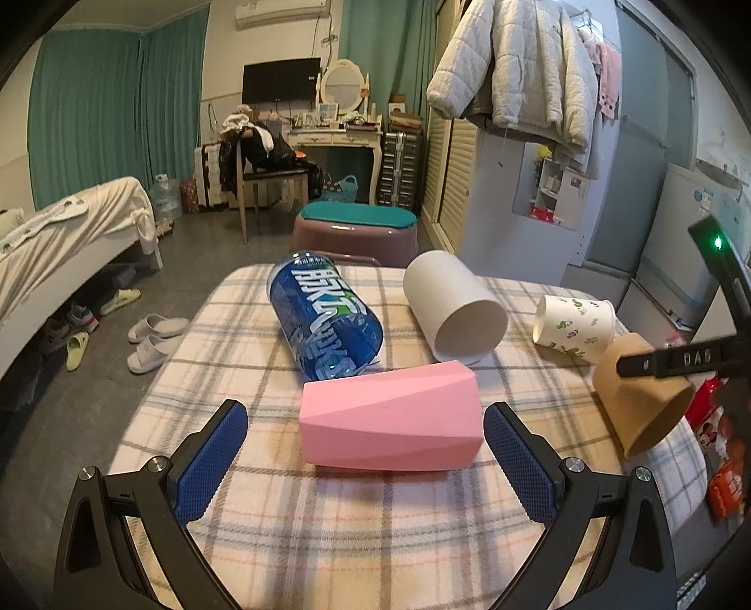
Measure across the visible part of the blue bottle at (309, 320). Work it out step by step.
Physical span: about 6.3 cm
Endpoints: (282, 332), (360, 299)
Span in pixels = sqrt((360 - 282)^2 + (332 - 299)^2) = 85 px
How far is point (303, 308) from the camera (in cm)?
19.7
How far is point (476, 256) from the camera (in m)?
1.200
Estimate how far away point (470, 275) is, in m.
0.244
